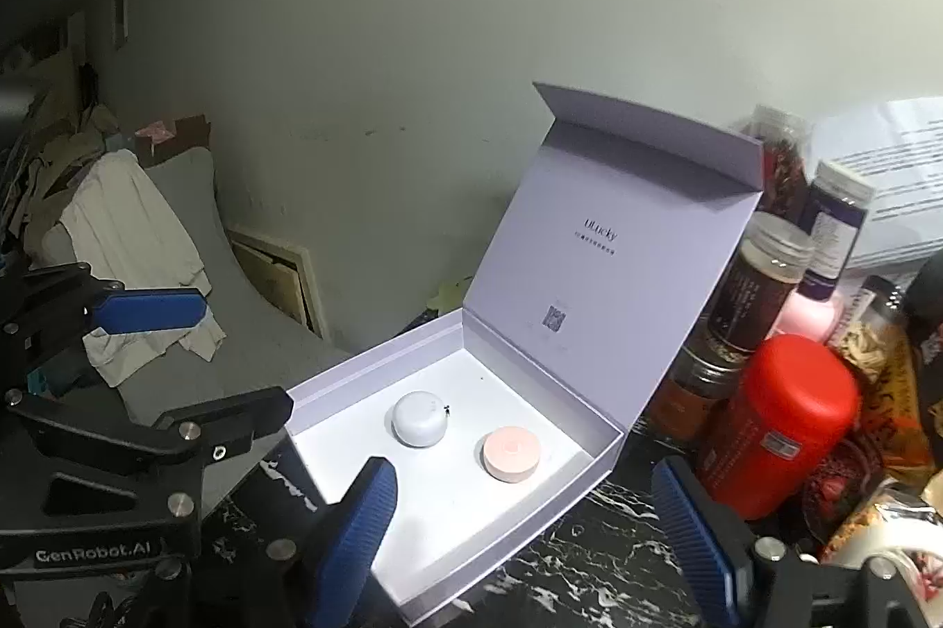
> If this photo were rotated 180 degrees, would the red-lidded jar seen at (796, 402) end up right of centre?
no
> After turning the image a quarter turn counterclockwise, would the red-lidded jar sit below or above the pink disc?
above
